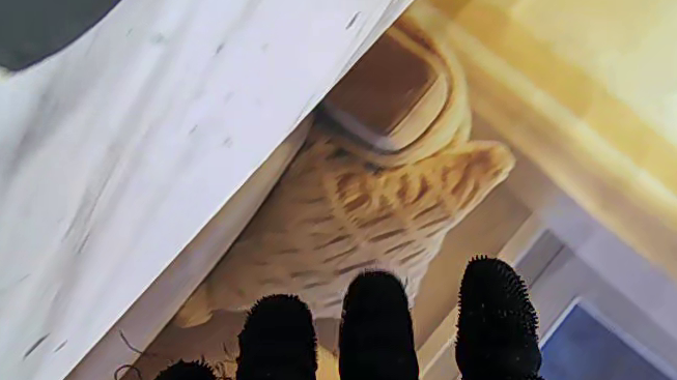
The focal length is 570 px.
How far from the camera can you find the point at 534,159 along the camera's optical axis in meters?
0.50

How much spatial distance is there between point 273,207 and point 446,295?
0.582 feet

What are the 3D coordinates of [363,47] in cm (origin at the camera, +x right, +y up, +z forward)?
(2.0, 10.6, 44.0)

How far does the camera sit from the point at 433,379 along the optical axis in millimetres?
466

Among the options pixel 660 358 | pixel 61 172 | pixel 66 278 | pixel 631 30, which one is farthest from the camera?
pixel 631 30

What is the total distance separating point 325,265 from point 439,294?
104mm

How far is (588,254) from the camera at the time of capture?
475 millimetres

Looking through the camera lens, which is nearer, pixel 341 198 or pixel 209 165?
pixel 209 165

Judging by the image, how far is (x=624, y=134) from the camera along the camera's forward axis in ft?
1.65

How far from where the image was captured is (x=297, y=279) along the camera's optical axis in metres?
0.51

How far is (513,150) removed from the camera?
50.8cm

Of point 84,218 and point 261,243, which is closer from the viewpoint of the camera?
point 84,218

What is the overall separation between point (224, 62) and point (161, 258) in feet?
0.51

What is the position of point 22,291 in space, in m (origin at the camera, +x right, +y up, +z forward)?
(-0.153, -0.050, 0.280)

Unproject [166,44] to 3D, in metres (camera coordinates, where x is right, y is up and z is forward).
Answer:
(-0.072, 0.061, 0.252)

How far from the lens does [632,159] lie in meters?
0.49

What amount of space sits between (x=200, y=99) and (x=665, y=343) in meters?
0.41

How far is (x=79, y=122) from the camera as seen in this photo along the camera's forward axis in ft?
0.78

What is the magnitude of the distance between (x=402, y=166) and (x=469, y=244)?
0.09 m

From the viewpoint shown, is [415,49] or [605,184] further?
[415,49]

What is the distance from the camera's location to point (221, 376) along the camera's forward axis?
494mm

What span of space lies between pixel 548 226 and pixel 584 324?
89mm

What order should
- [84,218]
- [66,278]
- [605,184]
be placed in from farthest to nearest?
[605,184] → [66,278] → [84,218]
